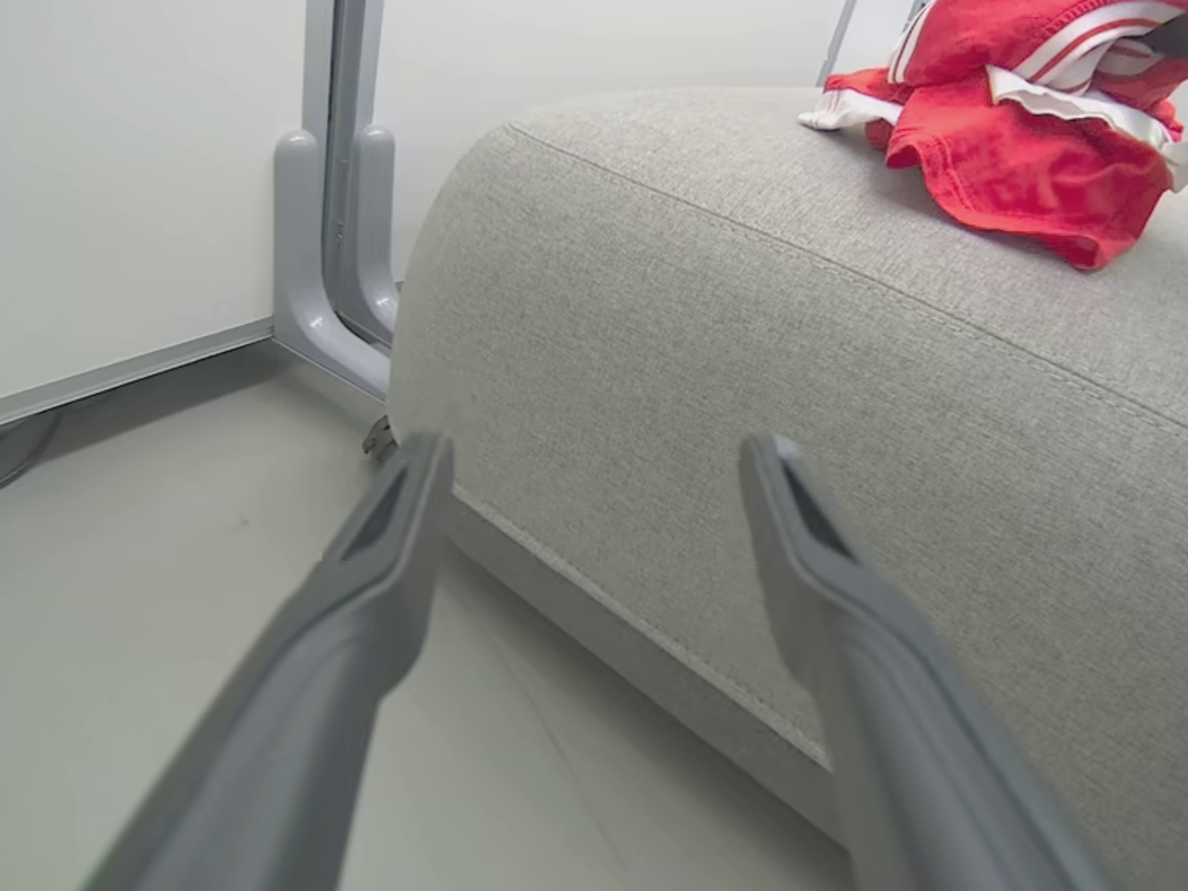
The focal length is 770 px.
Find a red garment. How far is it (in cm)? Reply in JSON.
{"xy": [1045, 176], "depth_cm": 35.3}
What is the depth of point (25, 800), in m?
0.385
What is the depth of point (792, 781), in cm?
41.0
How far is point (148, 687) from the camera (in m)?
0.452
